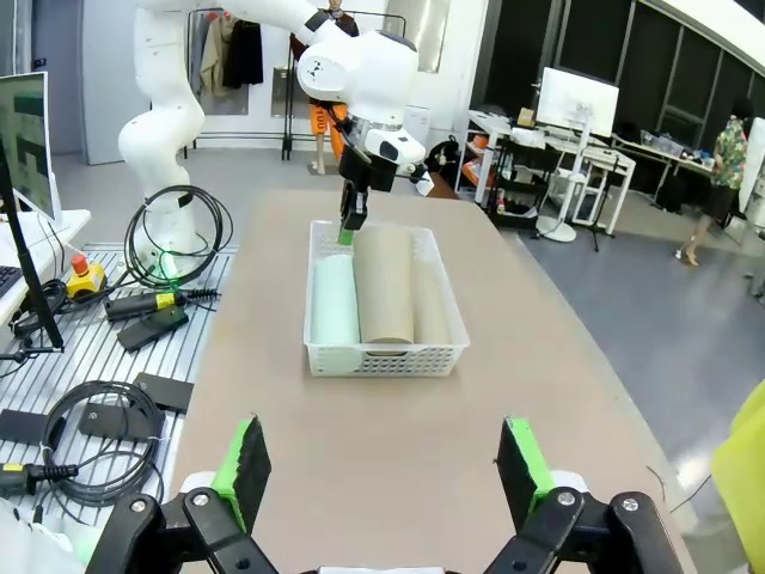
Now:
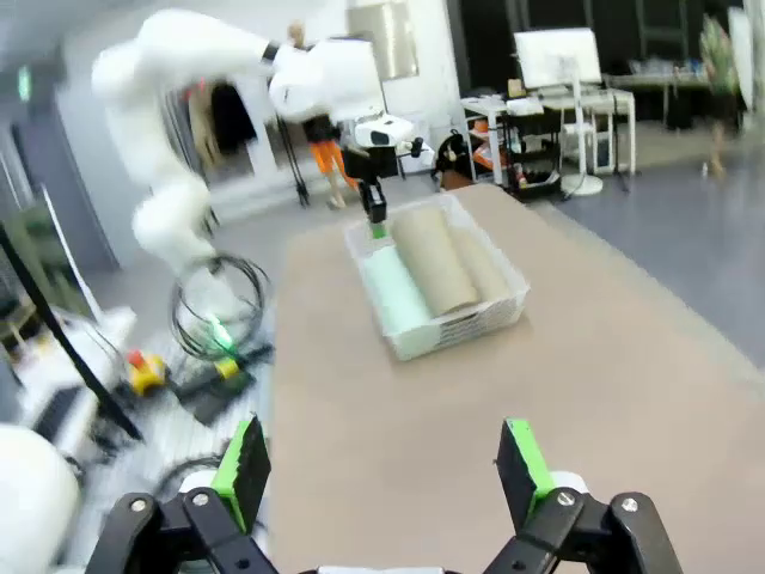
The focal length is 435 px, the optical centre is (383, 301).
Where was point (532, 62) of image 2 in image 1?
[551, 99]
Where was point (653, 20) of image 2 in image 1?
[677, 103]
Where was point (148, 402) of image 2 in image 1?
[76, 306]
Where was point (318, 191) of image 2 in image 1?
[302, 151]
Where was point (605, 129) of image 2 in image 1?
[596, 185]
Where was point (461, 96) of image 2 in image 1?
[471, 107]
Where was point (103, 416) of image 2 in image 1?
[28, 309]
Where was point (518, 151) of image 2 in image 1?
[507, 177]
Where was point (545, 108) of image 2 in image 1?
[547, 145]
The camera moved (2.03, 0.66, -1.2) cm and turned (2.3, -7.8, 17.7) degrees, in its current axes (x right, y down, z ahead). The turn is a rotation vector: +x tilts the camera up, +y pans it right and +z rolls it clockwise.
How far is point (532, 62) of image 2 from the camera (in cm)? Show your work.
Match in image 1: (551, 99)
Lens distortion: too large to triangulate
Depth ≈ 263.8 cm
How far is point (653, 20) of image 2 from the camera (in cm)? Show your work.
Match in image 1: (677, 103)
Lens distortion: too large to triangulate
Depth ≈ 356.3 cm
